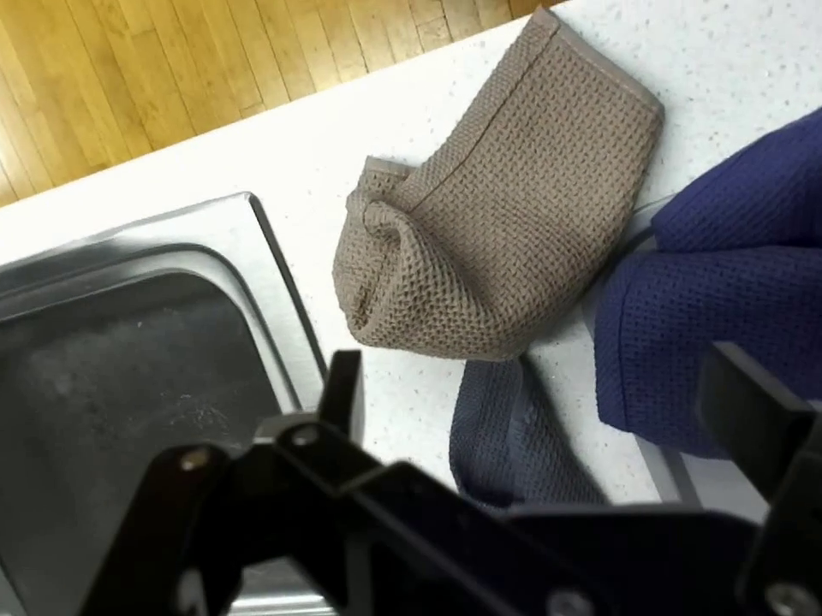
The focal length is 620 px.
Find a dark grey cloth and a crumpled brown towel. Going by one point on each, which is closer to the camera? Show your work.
Dark grey cloth: at (507, 436), depth ≈ 39.9 cm
Crumpled brown towel: at (521, 206), depth ≈ 34.7 cm
Compare the depths: 34.7 < 39.9
Answer: crumpled brown towel
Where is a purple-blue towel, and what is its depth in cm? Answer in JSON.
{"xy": [794, 256], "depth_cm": 27.1}
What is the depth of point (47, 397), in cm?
62.2
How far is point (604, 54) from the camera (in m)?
0.34
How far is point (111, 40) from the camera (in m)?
1.34
